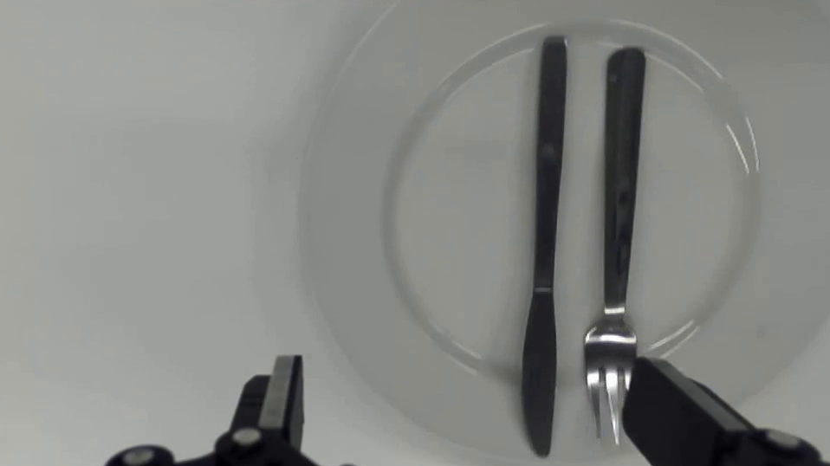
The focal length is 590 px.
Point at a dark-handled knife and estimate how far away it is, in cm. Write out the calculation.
Position in the image: (547, 245)
Opposite edges: (536, 454), (550, 36)
Apparent span = sqrt((550 - 536)^2 + (454 - 36)^2) = 418 px
True span: about 21.4 cm
Depth = focal length * true span / apparent span = 590 * 21.4 / 418 = 30.2 cm
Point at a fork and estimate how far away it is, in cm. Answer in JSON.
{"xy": [617, 200], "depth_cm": 28.9}
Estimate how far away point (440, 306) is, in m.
0.314
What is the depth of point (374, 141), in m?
0.297
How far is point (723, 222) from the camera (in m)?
0.296
